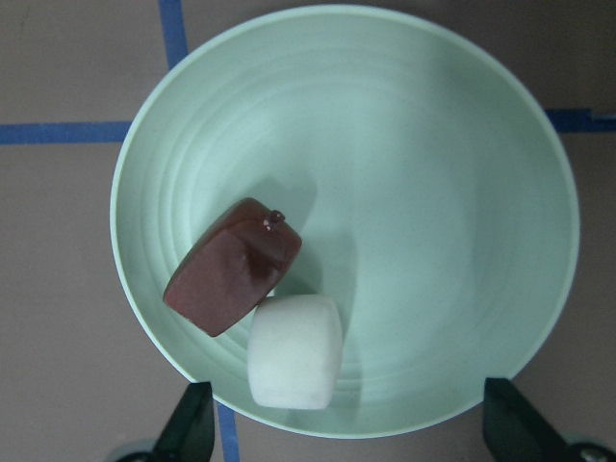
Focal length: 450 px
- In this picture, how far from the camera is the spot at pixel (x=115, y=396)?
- 26.7 centimeters
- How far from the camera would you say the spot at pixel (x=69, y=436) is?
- 28.2 centimeters
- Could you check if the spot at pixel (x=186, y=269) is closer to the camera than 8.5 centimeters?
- nope
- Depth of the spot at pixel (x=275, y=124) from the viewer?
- 19.8 centimeters
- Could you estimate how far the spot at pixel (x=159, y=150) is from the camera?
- 19.3 centimeters
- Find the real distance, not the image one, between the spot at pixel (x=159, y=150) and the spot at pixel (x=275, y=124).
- 5.2 centimeters
